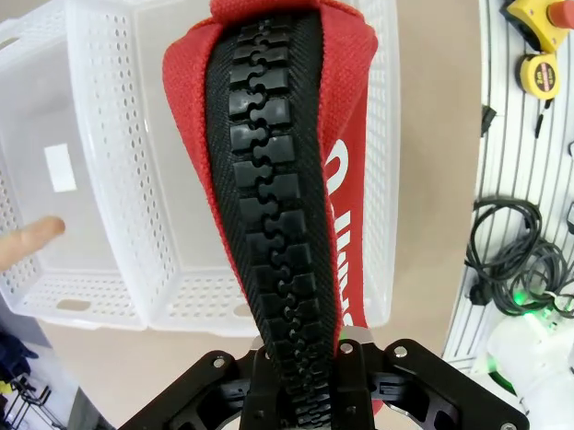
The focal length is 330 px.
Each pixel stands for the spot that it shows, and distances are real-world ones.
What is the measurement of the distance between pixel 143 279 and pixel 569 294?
65.0cm

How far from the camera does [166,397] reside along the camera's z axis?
3.38 inches

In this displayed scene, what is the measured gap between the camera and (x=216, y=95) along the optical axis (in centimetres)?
6.7

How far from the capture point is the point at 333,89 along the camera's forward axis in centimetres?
7.1

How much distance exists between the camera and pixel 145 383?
44.0 centimetres

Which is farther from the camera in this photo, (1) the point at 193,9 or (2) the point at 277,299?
(1) the point at 193,9

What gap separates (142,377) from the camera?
0.43m

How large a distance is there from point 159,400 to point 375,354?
71mm

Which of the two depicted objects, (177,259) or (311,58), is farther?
(177,259)

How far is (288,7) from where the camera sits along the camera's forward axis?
0.08 metres

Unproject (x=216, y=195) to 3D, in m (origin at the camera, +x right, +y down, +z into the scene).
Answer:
(-0.015, -0.004, 0.071)

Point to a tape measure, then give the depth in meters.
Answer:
(540, 75), 0.308 meters

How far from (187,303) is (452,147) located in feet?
0.92

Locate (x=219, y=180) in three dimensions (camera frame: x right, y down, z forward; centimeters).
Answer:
(-1.4, -0.7, 6.9)

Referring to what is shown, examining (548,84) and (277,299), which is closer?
(277,299)

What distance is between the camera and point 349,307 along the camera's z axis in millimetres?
185

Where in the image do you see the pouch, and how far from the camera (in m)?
[272,176], 0.065 m

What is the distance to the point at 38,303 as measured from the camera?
11.95 inches

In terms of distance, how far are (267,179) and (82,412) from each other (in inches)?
73.03
